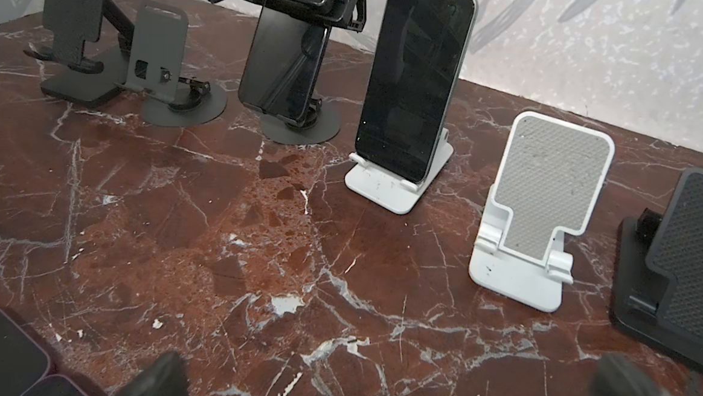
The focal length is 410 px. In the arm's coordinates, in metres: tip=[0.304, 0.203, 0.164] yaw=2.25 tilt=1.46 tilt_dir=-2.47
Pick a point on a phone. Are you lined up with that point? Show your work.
Phone: at (282, 67)
Spot straight below the gripper: below the picture
Gap right in the picture ≈ -0.096 m
Gap up in the picture ≈ 0.298 m
Picture right, in the arm's axes = (cos(yaw), sin(yaw)) = (cos(2.25), sin(2.25)) = (-0.628, 0.778)
Picture up, in the arm's axes = (-sin(yaw), cos(yaw)) = (-0.778, -0.628)
Move = gap right · picture right + gap up · picture up = -0.096 · (-0.628, 0.778) + 0.298 · (-0.778, -0.628) = (-0.172, -0.262) m
Goal = tip + move = (0.304, 0.203) + (-0.172, -0.262) = (0.132, -0.059) m
Distance to move = √((-0.172)² + (-0.262)²) = 0.313 m
Lined up (within 0.02 m)? 0.313 ≥ 0.02, so no
